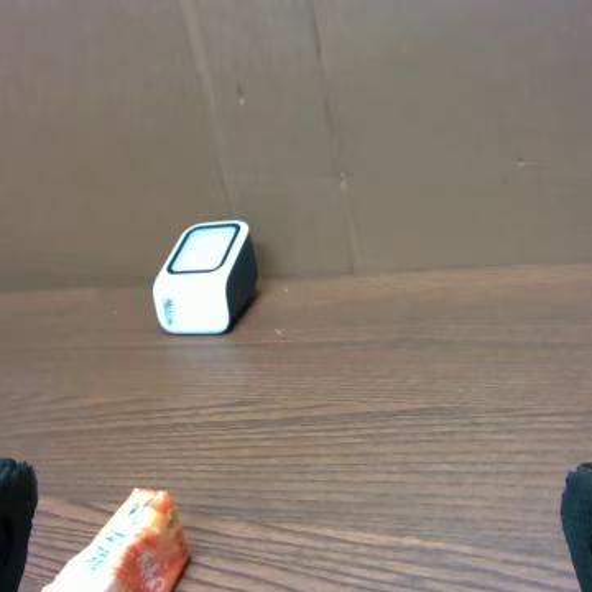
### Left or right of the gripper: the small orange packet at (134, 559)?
left

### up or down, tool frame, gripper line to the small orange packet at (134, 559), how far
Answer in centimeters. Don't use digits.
down sixteen centimetres

